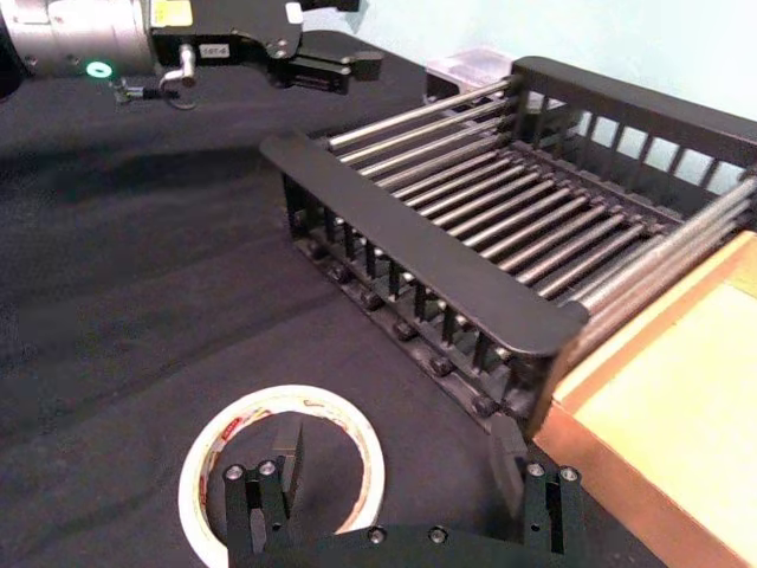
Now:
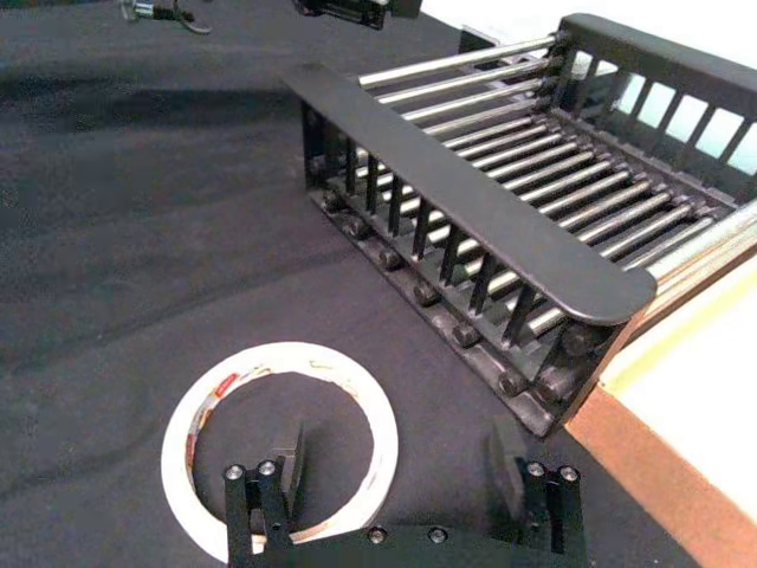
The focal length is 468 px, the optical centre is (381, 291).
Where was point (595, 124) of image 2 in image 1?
[553, 154]
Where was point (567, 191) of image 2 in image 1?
[530, 220]
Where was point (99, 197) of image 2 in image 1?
[105, 262]
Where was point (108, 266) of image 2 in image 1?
[118, 328]
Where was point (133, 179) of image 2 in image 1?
[134, 243]
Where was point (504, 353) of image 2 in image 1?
[474, 379]
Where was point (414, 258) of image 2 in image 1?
[391, 298]
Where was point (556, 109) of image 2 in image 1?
[517, 142]
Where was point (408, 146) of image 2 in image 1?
[373, 206]
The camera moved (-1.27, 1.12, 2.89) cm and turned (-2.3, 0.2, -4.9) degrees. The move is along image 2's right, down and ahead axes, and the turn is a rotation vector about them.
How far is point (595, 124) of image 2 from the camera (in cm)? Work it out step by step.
Same point in image 1: (553, 154)
Lens distortion: small
Without the rotation = (553, 154) rotated by (2.3, -0.2, 4.9) degrees = (565, 149)
Disparity in x = 565 - 595 = -30 px
Pixels from centre = 565 - 381 = 184 px
Depth = (focal length * move right - pixels from centre * move ahead) / disparity = (468 * (-1.27) - 184 * 2.89) / (-30) = (-594.36 - 531.76) / (-30) = -1126.12 / (-30) = 37.5 cm
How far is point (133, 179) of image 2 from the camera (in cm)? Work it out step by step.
Same point in image 1: (134, 243)
Lens distortion: small
Without the rotation = (134, 243) rotated by (2.3, -0.2, 4.9) degrees = (136, 203)
Disparity in y = 203 - 179 = 24 px
Pixels from centre = 203 - 291 = -88 px
Depth = (focal length * move down - pixels from centre * move ahead) / disparity = (468 * 1.12 - (-88) * 2.89) / 24 = (524.16 - (-254.32)) / 24 = 778.48 / 24 = 32.4 cm
